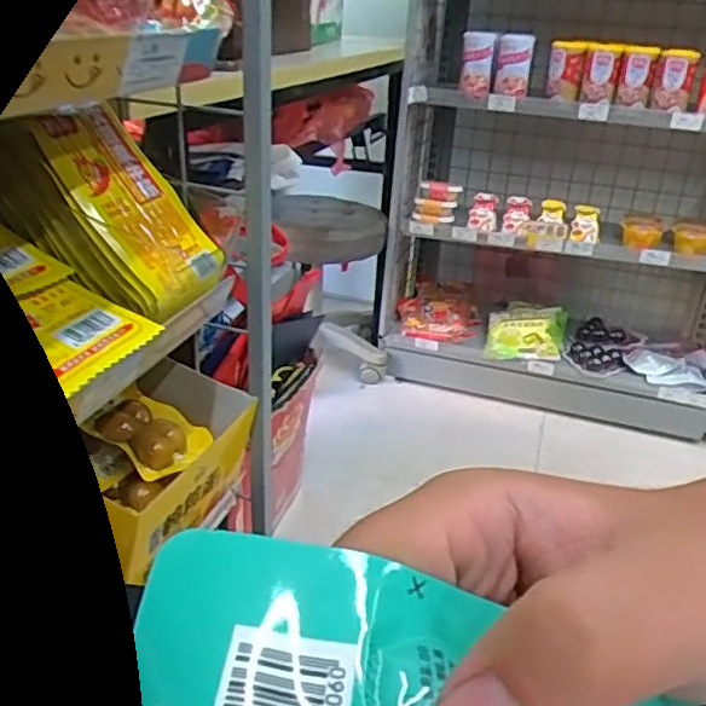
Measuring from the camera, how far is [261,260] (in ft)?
3.362

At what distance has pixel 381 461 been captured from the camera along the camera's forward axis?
1438mm

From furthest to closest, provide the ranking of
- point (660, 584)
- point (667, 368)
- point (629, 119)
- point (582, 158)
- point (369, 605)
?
point (582, 158) > point (667, 368) > point (629, 119) > point (369, 605) > point (660, 584)

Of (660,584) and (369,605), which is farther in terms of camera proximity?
(369,605)

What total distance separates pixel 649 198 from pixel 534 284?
0.355 m

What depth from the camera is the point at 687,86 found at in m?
1.332

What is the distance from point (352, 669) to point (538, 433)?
1.499 m

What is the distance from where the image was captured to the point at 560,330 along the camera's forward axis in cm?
166.5

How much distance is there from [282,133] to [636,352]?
3.104 ft

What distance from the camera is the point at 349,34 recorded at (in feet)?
5.329

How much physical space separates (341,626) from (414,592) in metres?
0.018

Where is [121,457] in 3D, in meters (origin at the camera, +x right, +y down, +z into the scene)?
(-0.147, 0.066, 0.452)

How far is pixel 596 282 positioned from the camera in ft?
6.062

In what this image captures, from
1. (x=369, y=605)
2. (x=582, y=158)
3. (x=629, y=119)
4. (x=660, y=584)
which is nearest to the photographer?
(x=660, y=584)

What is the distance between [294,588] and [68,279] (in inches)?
12.24

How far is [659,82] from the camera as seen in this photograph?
4.424 ft

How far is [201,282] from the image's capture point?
442 mm

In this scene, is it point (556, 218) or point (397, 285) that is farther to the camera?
point (397, 285)

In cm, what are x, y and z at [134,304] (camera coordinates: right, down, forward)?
(-12.4, -2.8, 40.4)

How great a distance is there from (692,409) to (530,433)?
334 millimetres

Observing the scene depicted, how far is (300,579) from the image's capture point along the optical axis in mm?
141

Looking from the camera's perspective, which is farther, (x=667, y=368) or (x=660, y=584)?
(x=667, y=368)

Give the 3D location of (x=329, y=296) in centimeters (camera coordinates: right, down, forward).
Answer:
(-7.0, -16.6, 209.8)
